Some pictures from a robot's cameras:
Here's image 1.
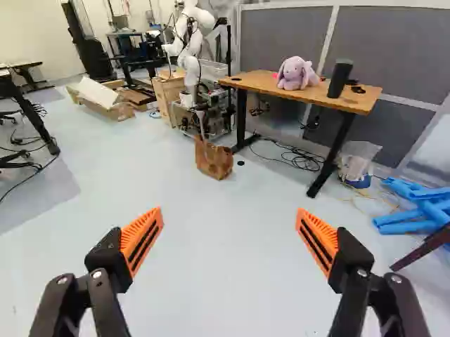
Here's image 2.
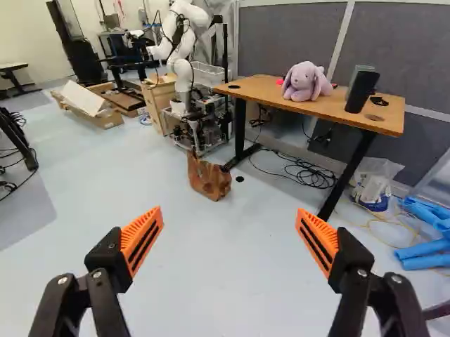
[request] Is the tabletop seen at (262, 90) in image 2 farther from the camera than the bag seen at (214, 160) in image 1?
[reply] no
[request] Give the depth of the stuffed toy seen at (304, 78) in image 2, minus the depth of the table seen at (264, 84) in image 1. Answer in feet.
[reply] -1.3 feet
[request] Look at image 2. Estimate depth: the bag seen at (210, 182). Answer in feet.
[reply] ~4.0 feet
